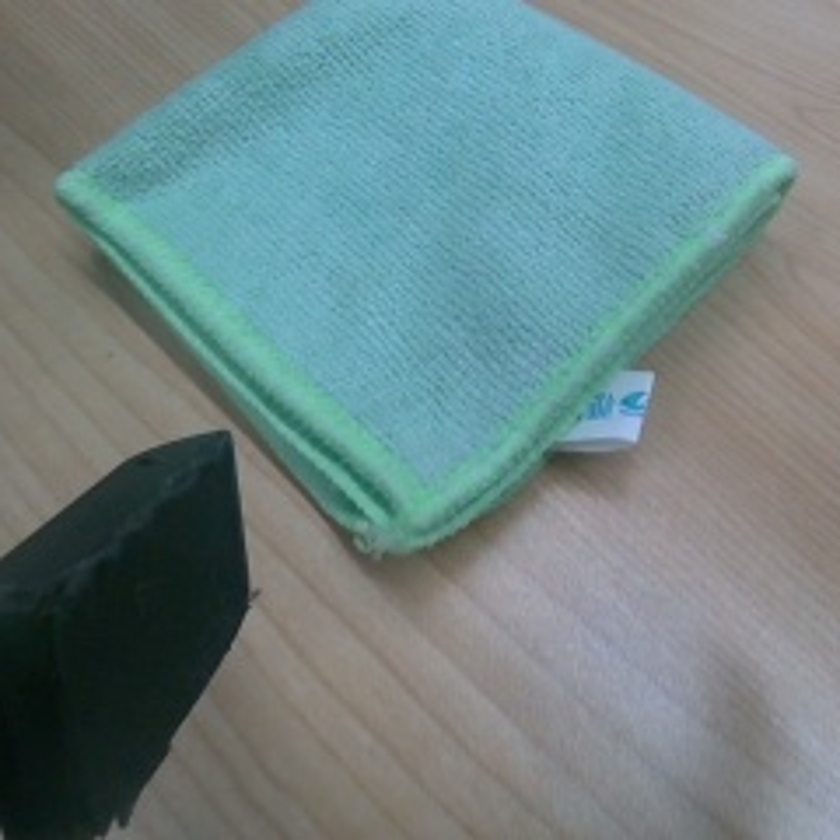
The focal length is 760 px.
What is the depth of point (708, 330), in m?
0.17
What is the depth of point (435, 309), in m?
0.16
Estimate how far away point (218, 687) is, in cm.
13.7
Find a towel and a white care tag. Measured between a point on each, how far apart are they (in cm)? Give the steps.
Towel: at (425, 211), depth ≈ 16.8 cm
White care tag: at (610, 425), depth ≈ 15.0 cm
Difference across the image ≈ 6.1 cm
Depth difference = 16.8 - 15.0 = 1.8 cm
Straight-line distance = sqrt(difference across the image^2 + depth difference^2) = sqrt(6.1^2 + 1.8^2) = 6.4 cm
